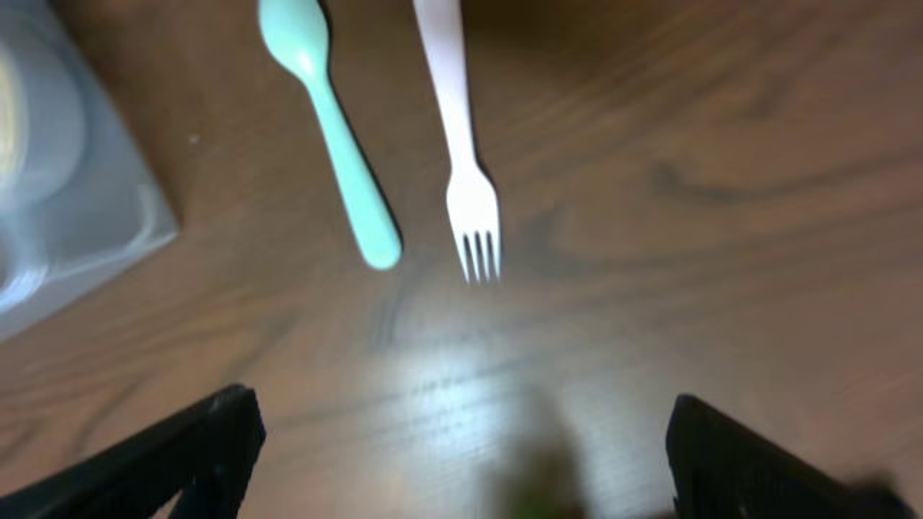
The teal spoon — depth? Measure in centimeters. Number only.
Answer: 23.0
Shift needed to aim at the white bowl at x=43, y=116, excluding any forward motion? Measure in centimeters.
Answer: left 18.7, then up 4.2
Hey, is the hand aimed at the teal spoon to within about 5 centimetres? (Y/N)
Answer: N
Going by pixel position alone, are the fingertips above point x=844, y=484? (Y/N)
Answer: Y
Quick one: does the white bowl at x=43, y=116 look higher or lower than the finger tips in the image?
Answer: higher
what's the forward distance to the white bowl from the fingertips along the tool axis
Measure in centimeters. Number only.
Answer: 14.3
